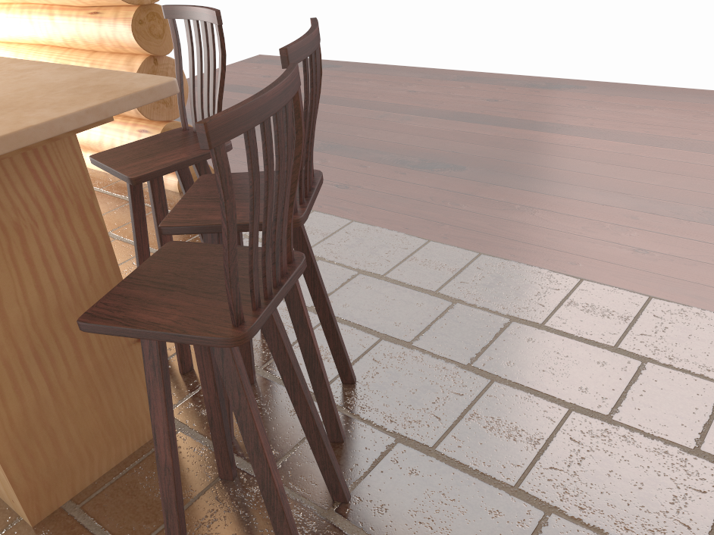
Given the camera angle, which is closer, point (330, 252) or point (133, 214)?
point (133, 214)

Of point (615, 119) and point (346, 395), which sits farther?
point (615, 119)

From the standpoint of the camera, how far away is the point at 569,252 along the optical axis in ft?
10.6

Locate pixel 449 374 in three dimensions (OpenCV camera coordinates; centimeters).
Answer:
(35, 41, 254)

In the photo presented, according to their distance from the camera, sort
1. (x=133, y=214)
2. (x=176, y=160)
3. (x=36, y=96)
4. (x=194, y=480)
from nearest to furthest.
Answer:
1. (x=36, y=96)
2. (x=194, y=480)
3. (x=176, y=160)
4. (x=133, y=214)

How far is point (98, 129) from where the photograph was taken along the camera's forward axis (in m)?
4.62

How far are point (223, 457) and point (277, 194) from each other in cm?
107

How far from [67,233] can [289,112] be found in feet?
3.09

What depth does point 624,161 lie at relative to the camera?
4.12 meters

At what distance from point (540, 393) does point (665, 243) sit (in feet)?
4.23

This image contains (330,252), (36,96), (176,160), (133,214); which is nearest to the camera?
(36,96)

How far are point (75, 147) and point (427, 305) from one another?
1.61 m

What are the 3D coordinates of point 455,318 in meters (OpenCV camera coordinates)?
(0.42, 0.22, 2.86)

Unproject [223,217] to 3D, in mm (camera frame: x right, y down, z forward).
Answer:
(-247, -92, 1251)

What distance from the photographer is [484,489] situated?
2.06 metres

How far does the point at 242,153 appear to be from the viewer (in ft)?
16.4

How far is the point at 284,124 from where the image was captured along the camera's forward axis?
140cm

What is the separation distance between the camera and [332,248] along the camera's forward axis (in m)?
3.53

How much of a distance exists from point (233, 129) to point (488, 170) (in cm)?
322

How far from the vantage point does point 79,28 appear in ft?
13.8

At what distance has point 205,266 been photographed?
1.68 m

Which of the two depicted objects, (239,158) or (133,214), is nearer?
(133,214)

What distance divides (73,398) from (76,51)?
3.14 m
